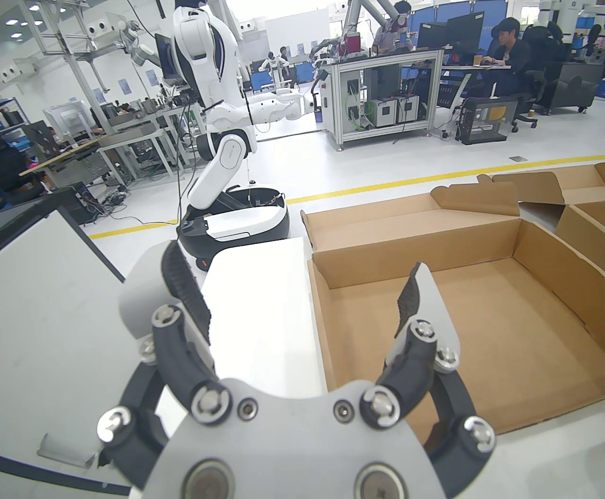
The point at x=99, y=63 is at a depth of 11.8 ft.
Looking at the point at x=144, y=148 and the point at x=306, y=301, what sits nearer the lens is the point at x=306, y=301.
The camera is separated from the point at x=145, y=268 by 0.3 ft.
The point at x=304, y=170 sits 8.5 ft from the camera.
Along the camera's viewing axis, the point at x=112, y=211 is 8.9 ft out.
